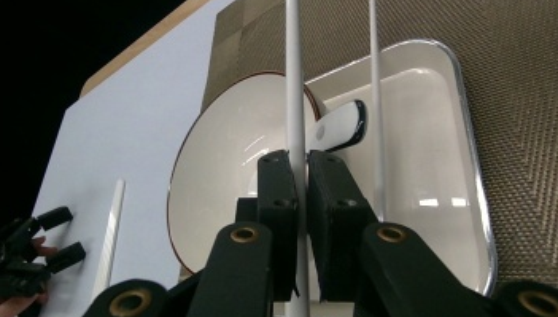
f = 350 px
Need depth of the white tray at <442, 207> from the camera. I'd estimate 17.3cm.
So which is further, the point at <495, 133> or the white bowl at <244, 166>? Farther: the white bowl at <244, 166>
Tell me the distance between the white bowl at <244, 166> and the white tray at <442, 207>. ~12.4cm
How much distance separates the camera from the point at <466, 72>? I'd estimate 19.1cm.
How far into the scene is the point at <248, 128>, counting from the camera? The depth is 22.4cm.
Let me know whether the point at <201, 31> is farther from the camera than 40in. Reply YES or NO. NO
